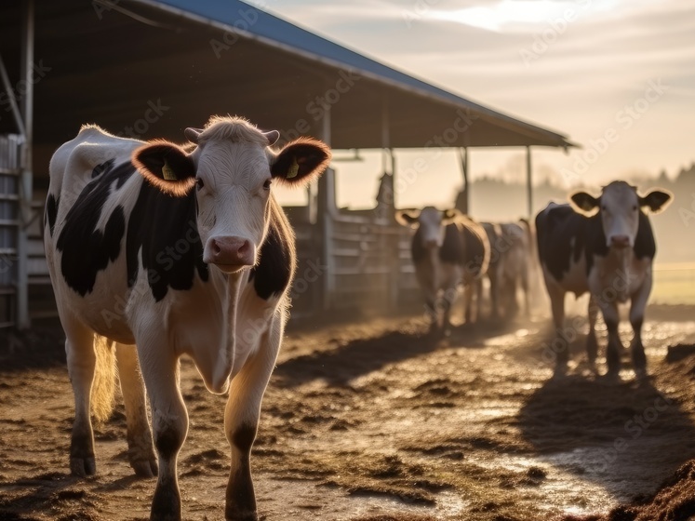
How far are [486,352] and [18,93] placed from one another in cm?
965

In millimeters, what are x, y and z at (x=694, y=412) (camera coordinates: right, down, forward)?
(2516, 1103, 7245)

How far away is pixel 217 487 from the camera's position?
545 cm

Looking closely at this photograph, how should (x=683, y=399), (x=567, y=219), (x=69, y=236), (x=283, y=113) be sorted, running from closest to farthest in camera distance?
(x=69, y=236) → (x=683, y=399) → (x=567, y=219) → (x=283, y=113)

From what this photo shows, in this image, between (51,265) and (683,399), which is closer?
(51,265)

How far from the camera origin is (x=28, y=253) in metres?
12.7

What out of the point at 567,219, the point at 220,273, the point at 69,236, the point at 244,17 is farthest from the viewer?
the point at 244,17

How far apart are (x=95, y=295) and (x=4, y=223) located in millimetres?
7216

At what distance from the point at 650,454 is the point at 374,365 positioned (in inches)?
236

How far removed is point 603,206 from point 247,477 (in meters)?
6.92

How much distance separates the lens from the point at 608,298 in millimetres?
10672

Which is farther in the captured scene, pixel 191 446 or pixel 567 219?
pixel 567 219

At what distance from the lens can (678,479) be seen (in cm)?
480

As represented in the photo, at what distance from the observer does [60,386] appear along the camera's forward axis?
29.4 feet

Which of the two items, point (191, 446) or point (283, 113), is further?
point (283, 113)

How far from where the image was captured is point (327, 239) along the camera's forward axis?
19.2 meters

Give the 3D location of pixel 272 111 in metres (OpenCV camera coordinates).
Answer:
(-1.60, -3.17, 21.33)

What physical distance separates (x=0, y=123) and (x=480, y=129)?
11620mm

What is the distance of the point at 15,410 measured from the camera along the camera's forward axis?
25.3 ft

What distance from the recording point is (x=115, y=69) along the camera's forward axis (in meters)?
16.9

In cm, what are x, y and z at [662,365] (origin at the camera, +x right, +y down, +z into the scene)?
(322, 107, 1020)

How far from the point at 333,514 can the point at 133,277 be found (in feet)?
4.90

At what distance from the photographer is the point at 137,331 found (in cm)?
465
